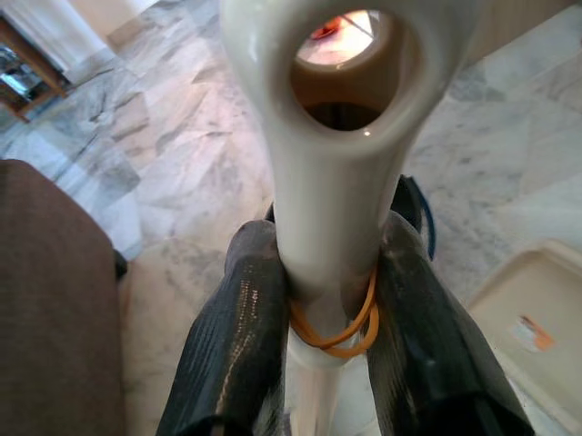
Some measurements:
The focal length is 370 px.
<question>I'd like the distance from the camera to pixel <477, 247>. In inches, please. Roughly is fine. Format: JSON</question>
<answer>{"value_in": 32}</answer>
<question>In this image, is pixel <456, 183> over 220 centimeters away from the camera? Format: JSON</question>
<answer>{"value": false}</answer>
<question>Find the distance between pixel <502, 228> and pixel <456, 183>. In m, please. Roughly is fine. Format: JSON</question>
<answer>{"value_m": 0.15}</answer>
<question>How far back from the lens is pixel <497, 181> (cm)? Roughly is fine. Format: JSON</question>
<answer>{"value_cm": 87}</answer>
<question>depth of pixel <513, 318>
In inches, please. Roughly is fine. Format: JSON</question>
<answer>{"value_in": 27}</answer>
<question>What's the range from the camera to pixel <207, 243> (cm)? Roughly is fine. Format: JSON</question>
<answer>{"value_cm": 110}</answer>
